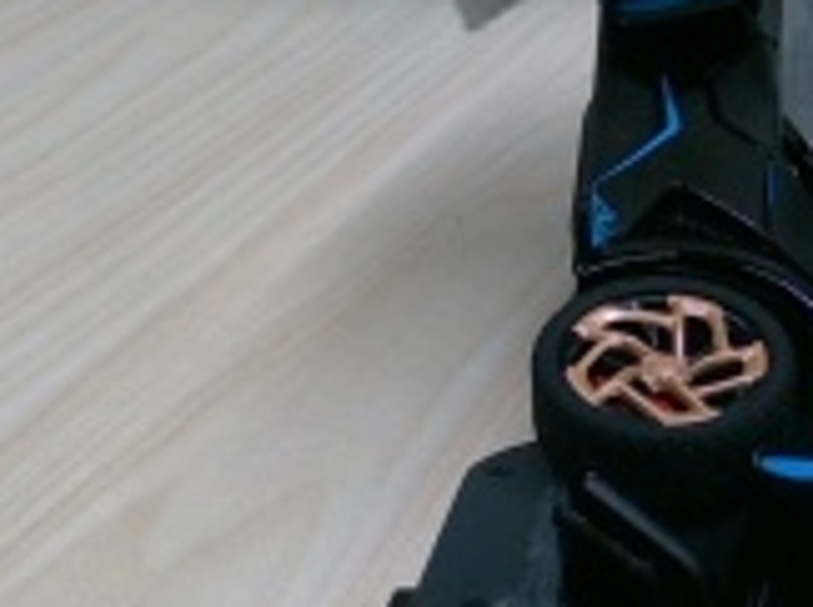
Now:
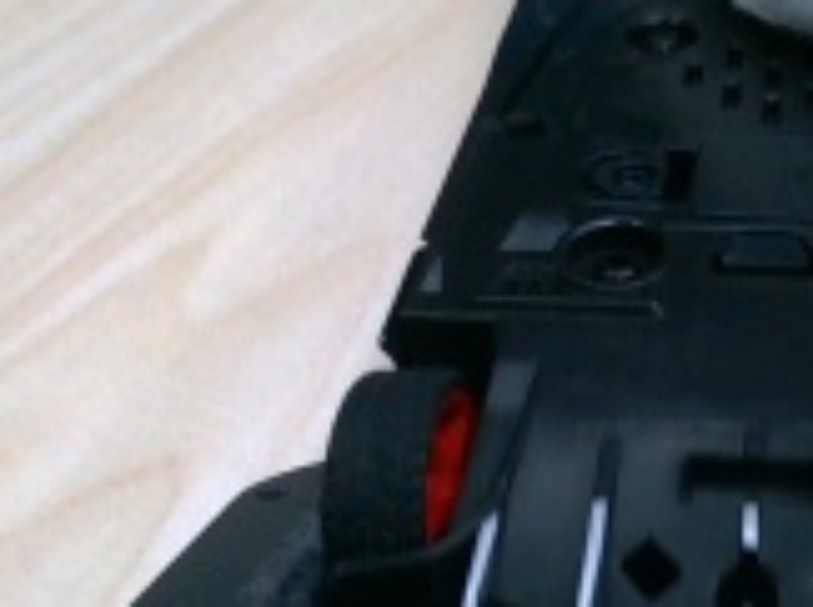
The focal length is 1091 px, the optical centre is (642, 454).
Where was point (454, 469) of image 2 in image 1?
moved
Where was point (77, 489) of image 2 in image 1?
out of view
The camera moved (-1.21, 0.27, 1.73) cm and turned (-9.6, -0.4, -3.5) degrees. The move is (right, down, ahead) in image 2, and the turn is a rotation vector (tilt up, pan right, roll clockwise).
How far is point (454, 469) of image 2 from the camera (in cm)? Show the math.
In image 1: it moved, so can't triangulate
Estimated depth ≈ 7.9 cm
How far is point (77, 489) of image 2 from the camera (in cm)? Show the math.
In image 1: out of view, so can't triangulate
Estimated depth ≈ 12.6 cm
